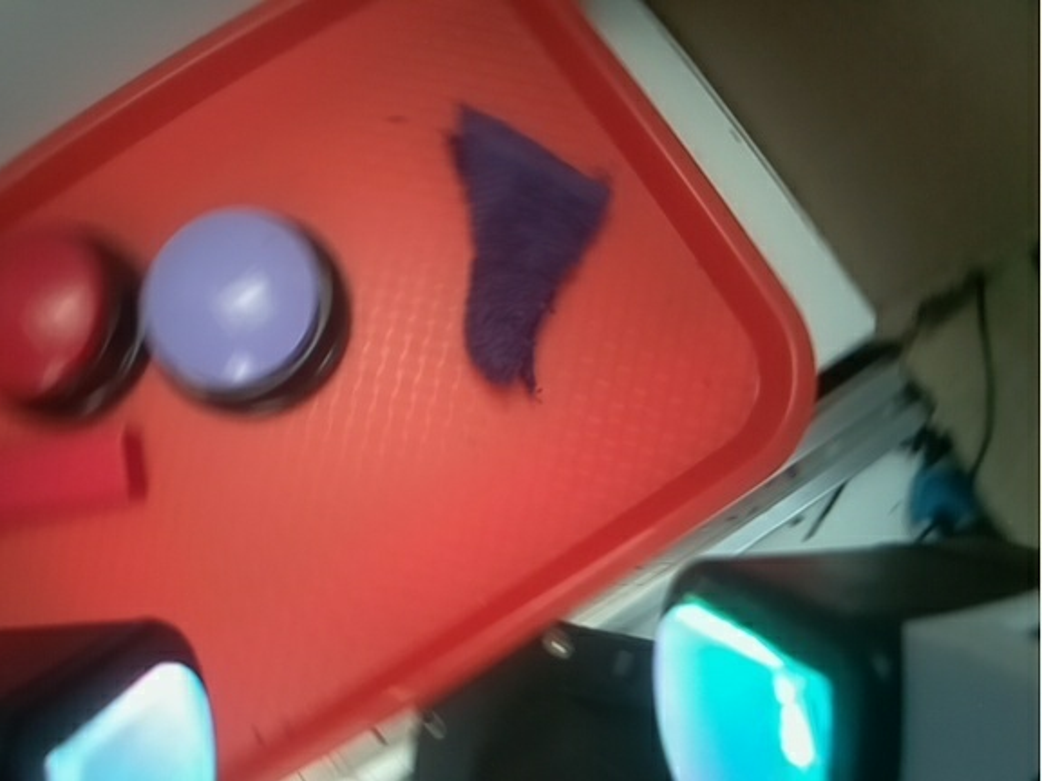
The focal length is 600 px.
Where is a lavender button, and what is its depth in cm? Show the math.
Location: (236, 293)
Edges: (199, 389), (266, 213)
Size in the image = sqrt((266 - 199)^2 + (389 - 213)^2) = 188 px
True size ≈ 7.5 cm
Depth = focal length * true size / size in the image = 600 * 7.5 / 188 = 23.9 cm
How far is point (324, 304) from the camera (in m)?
0.24
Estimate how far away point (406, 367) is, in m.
0.26
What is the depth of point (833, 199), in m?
0.25
